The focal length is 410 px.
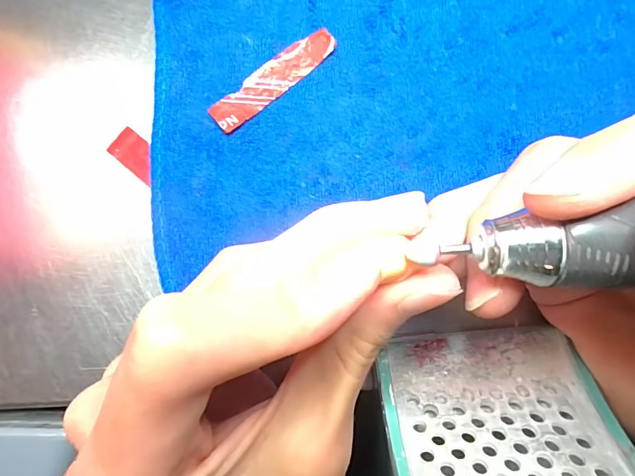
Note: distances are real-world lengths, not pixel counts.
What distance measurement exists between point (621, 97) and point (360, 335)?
0.511ft

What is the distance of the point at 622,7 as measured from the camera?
0.568ft

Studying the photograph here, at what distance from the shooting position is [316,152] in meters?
0.169

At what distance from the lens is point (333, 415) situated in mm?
105

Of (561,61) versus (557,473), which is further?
(561,61)

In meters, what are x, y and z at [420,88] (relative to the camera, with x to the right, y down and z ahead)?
(0.043, -0.062, 0.171)

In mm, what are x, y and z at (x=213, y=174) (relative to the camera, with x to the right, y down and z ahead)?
(-43, -26, 169)

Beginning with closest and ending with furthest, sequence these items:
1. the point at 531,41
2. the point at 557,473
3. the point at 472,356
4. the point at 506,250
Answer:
the point at 506,250 < the point at 557,473 < the point at 472,356 < the point at 531,41

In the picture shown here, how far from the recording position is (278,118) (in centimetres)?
17.1

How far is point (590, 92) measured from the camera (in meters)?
0.169

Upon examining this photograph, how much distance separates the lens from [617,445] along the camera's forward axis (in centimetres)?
12.6

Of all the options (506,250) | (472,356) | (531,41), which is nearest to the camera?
(506,250)

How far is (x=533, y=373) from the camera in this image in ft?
0.496

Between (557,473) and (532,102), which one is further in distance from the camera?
(532,102)

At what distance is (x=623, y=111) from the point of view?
0.168 metres

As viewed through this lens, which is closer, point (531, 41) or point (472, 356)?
point (472, 356)

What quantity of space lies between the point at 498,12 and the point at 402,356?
14.8 centimetres

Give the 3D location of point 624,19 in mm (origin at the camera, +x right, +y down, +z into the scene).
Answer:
(129, -92, 172)

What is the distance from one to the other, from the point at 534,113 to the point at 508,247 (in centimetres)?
11.1

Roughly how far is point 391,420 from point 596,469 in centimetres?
6.1

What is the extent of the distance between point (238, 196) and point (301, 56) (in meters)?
0.065

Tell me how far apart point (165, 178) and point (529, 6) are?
0.169m

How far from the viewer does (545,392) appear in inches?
5.74
